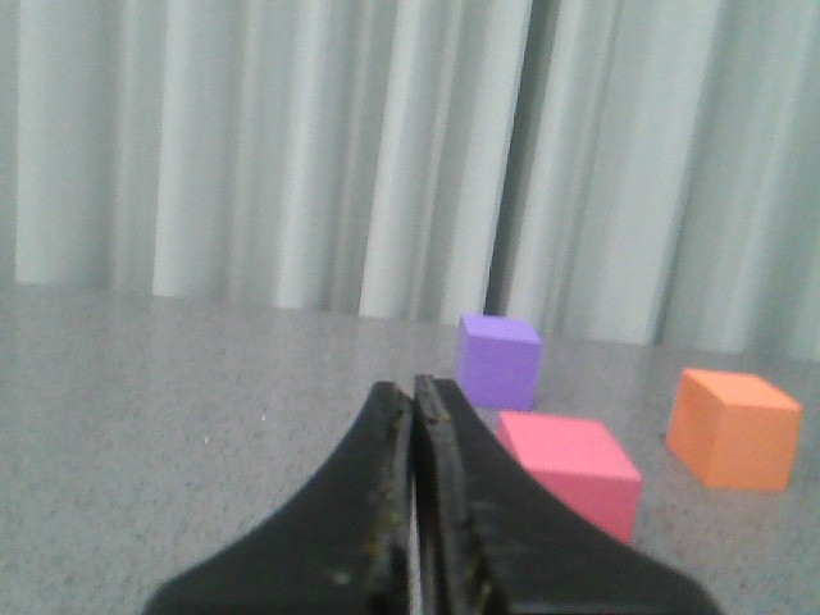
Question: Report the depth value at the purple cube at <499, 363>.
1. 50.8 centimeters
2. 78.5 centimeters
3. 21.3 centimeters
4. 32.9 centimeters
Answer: 1. 50.8 centimeters

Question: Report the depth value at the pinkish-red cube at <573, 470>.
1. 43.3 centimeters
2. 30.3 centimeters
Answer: 2. 30.3 centimeters

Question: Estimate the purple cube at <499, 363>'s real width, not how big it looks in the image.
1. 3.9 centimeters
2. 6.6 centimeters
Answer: 2. 6.6 centimeters

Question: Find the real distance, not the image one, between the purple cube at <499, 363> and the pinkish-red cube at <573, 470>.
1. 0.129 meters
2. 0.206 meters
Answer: 2. 0.206 meters

